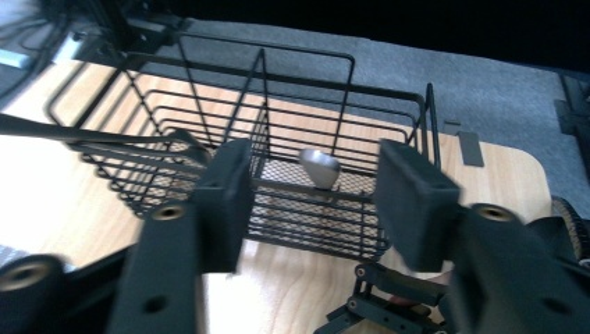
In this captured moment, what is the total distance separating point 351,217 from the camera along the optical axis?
0.278m

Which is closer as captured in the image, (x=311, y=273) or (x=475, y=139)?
(x=311, y=273)

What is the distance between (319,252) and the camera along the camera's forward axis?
0.247m

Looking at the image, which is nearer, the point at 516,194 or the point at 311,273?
the point at 311,273

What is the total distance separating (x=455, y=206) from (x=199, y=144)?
0.201m

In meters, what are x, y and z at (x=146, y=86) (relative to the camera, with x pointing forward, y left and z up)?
(0.364, 0.180, 0.097)

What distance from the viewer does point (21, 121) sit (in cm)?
14.3

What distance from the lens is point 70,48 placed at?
1.363m

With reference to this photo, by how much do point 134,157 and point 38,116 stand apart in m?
0.271

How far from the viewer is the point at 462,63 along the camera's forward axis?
4.536 ft

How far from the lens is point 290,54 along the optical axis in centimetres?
142.0

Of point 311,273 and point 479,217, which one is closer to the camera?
point 479,217

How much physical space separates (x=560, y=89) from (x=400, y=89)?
0.695m

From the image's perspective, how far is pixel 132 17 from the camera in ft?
5.107

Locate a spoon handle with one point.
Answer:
(320, 167)

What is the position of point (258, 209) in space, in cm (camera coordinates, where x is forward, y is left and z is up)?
(28.2, 3.5, -3.9)

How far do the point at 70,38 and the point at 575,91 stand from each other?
89.32 inches

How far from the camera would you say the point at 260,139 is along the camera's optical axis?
0.286 m
